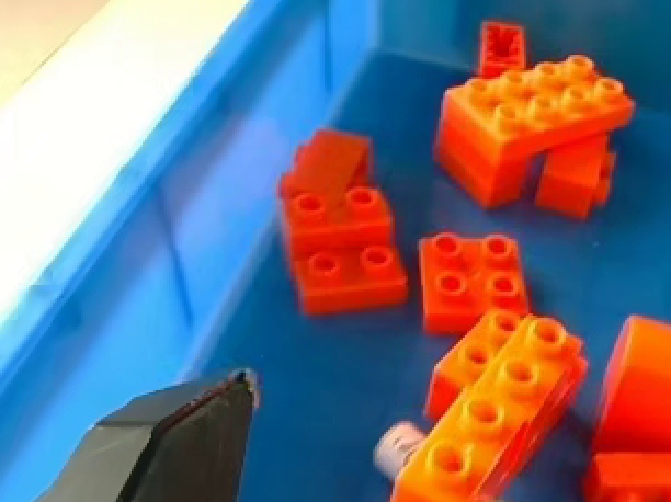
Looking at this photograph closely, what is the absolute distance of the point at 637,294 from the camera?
254mm

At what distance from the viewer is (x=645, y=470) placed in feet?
0.636

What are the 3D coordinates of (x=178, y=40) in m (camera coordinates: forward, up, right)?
(0.335, 0.074, -0.054)

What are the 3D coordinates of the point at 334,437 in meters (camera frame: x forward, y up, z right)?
(0.216, -0.047, 0.000)

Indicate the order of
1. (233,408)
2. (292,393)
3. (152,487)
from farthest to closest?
1. (292,393)
2. (233,408)
3. (152,487)

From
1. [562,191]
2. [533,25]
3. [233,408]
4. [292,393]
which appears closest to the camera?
[233,408]

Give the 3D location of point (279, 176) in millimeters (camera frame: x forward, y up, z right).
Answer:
(271, 22, -16)

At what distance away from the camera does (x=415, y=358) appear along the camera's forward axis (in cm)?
23.4

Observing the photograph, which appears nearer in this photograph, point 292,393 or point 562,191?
point 292,393

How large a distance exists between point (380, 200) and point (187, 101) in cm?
6.1

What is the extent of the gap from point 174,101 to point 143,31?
0.431 feet

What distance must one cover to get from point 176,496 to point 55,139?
234 millimetres

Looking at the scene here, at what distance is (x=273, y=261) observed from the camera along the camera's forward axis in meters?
0.258

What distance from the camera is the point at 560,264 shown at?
0.860 feet

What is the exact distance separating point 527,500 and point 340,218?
9.4 centimetres

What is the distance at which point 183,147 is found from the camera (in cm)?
20.9

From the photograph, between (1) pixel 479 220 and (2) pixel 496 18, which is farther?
(2) pixel 496 18

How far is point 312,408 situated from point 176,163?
68 millimetres

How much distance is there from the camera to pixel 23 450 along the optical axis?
6.53 inches

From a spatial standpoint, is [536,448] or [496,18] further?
[496,18]

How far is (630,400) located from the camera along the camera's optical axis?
198 millimetres

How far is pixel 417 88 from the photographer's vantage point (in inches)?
12.77

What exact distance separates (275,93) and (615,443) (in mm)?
136
